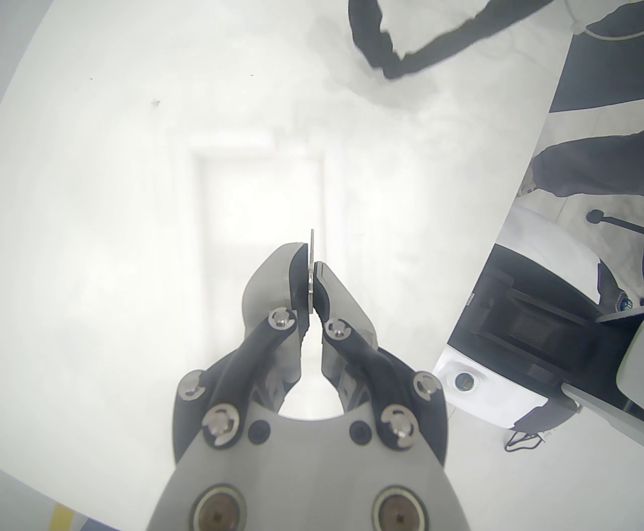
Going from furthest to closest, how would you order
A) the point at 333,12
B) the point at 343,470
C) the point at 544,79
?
the point at 544,79
the point at 333,12
the point at 343,470

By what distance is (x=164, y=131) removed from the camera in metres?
0.249

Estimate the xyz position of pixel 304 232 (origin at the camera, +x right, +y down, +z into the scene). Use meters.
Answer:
(-0.009, -0.037, 0.267)

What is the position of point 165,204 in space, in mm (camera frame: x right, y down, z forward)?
(-159, -66, 255)

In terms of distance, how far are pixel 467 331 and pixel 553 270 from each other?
275 millimetres

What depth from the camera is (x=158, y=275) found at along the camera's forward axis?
0.260 m

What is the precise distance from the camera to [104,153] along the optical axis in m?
0.246

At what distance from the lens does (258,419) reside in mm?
61

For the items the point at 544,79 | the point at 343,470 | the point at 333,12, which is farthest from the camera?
the point at 544,79

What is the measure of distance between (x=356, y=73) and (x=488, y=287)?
27.99 inches

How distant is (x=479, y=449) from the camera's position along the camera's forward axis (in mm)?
1070

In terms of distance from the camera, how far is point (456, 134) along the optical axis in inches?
10.76

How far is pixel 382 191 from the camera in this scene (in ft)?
0.895

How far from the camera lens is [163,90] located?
0.246 m

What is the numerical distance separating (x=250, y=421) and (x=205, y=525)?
0.84 inches

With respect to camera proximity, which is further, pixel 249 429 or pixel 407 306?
pixel 407 306

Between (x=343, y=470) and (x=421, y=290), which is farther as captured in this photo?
(x=421, y=290)

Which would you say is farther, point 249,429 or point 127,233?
point 127,233

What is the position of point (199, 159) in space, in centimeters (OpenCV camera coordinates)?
(-12.1, -11.4, 25.5)

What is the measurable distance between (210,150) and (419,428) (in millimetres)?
291

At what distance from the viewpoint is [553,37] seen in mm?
270

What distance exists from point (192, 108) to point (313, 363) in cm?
31.1

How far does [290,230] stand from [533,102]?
344mm
